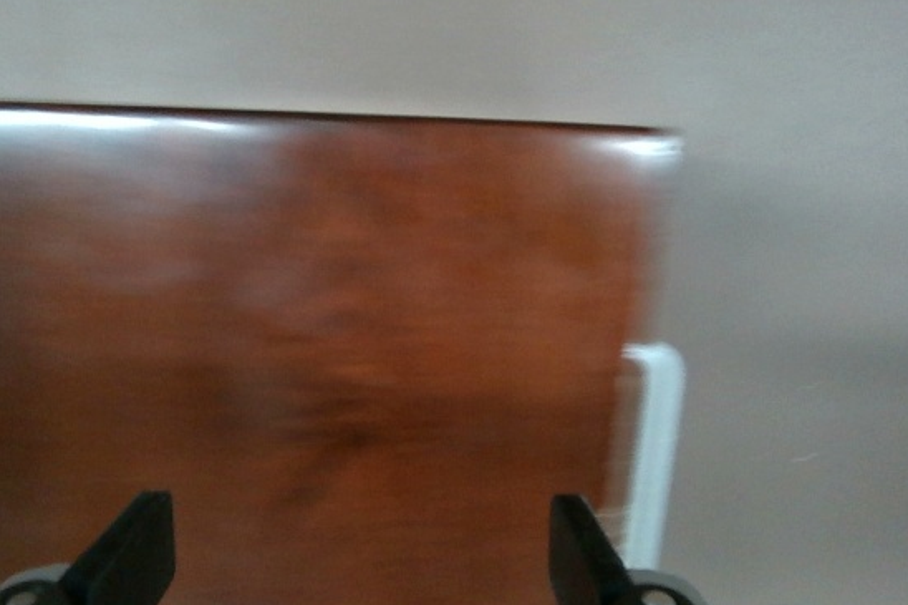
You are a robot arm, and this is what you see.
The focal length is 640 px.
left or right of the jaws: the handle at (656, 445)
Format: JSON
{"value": "right"}

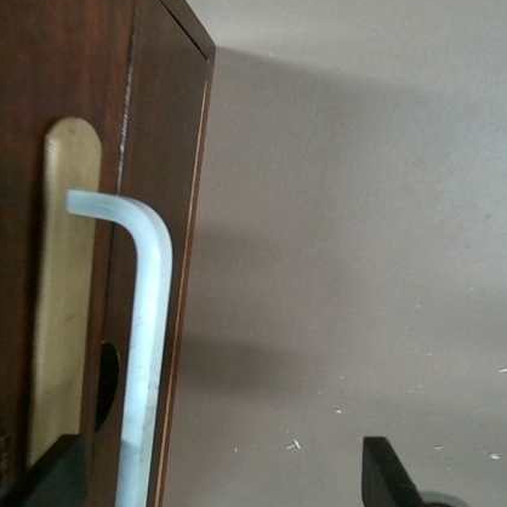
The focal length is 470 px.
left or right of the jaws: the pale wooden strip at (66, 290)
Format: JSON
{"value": "left"}

